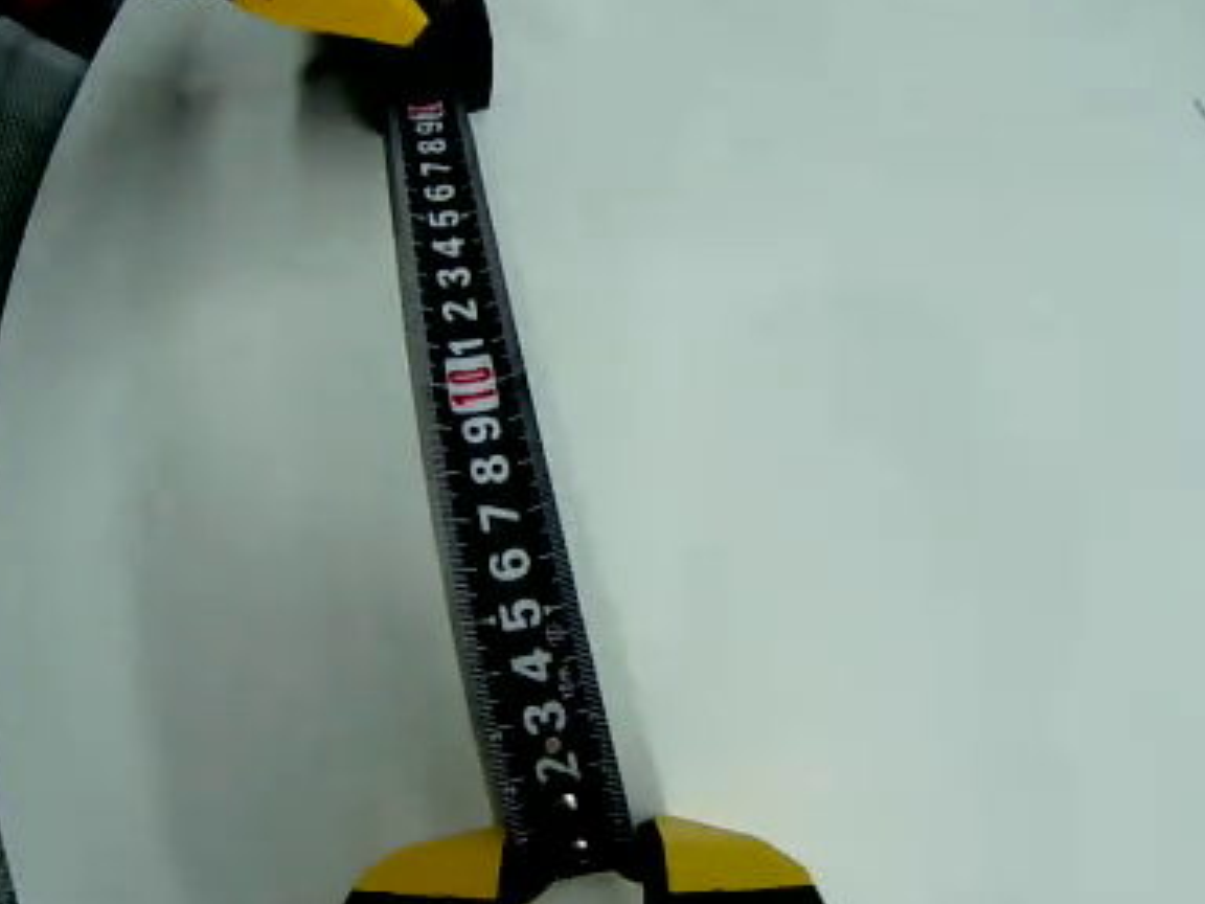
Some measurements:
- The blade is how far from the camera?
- About 12.7 centimetres.
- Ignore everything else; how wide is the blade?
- About 2.3 centimetres.
